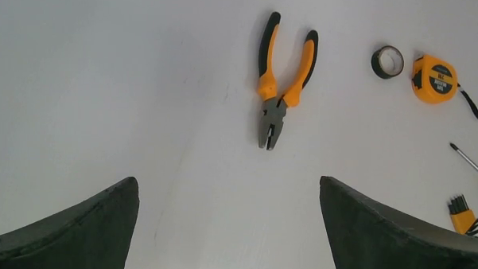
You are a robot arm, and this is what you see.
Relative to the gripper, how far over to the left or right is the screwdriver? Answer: Right 34.3 cm.
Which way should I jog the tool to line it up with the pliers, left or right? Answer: Right.
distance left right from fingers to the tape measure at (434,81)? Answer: Right 27.1 cm.
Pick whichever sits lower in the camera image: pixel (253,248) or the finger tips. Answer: Pixel (253,248).
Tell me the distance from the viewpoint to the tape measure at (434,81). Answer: 40.5 cm.
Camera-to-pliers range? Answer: 34.6 cm.
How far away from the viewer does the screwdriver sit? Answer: 43.2 cm.
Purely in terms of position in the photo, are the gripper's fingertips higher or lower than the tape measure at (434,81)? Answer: Lower.
